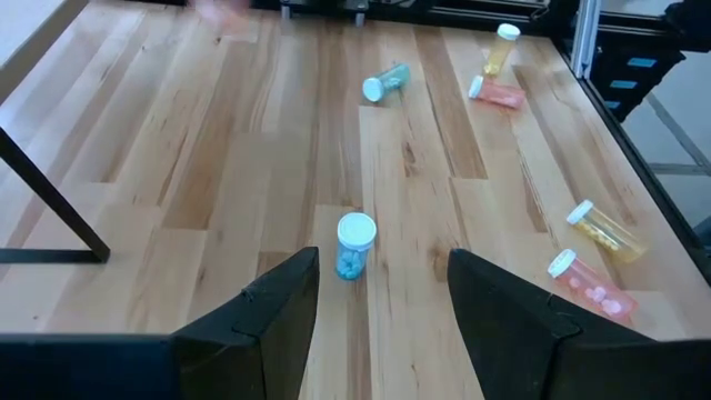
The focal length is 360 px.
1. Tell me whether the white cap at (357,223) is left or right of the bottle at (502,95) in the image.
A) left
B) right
A)
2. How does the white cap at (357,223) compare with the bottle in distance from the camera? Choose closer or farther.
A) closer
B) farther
A)
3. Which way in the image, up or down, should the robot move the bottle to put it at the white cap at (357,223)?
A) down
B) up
A)
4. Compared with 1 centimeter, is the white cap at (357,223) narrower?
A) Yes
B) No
B)
